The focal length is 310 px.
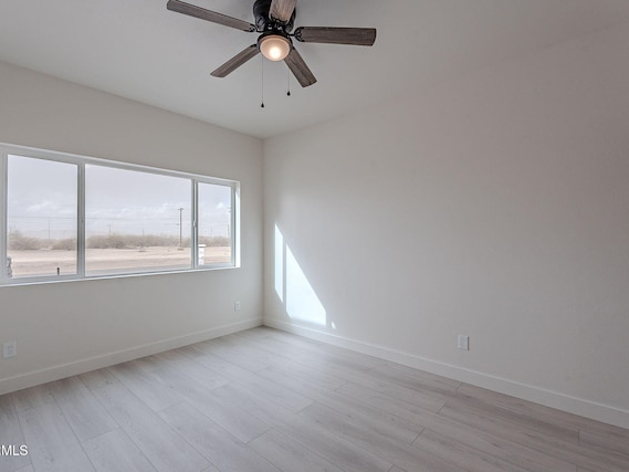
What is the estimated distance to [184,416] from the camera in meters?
2.21

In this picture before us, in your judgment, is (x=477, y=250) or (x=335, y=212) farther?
(x=335, y=212)

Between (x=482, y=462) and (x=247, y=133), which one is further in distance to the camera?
(x=247, y=133)

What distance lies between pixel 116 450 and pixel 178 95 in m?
3.00

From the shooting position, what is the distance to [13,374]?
8.13 feet

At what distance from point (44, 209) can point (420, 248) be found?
11.5ft

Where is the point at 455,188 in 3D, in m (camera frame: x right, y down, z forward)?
(1.27, -0.43, 2.88)

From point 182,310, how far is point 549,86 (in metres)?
4.06

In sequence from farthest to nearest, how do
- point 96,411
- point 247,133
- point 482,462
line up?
point 247,133 → point 96,411 → point 482,462

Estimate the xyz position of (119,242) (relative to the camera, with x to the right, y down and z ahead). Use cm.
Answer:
(-206, 7, 321)

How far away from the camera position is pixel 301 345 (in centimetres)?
370

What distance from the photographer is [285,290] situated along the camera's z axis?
4.25 meters

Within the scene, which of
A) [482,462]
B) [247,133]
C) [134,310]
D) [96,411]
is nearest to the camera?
[482,462]

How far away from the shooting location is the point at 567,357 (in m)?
2.38

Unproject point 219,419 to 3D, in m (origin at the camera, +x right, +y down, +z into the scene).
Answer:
(-0.68, 1.30, 2.18)

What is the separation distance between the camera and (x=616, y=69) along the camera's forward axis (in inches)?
87.8

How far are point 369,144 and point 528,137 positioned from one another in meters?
1.43

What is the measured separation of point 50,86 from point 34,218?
1169mm

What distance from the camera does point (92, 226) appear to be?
9.87 feet

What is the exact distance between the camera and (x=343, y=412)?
7.57ft

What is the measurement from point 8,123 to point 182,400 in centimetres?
267

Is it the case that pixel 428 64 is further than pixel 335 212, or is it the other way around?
pixel 335 212

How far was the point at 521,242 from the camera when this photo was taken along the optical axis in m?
2.57
